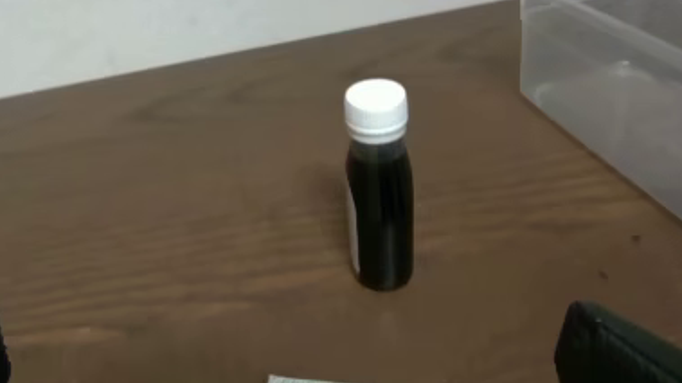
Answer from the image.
In the photo, the white cap is found to the right of the gripper.
The arm's lateral step to align the jaws with the container at x=672, y=74 is 9 inches to the right.
To be level with the container at x=672, y=74, the gripper must still advance 9 inches.
